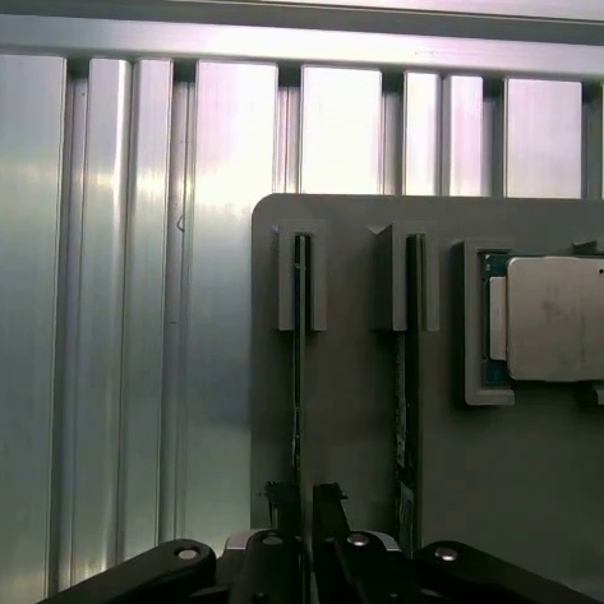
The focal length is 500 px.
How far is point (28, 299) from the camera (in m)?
0.18
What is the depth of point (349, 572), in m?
0.09
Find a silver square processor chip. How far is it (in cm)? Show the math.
Position in the image: (558, 296)
Opposite edges: (561, 257), (561, 381)
Span in the image = 381 - 257 = 124 px
Real span ≈ 4.2 cm
Distance = focal length · real span / span in the image = 500 · 4.2 / 124 = 16.9 cm
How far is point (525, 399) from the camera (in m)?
0.18
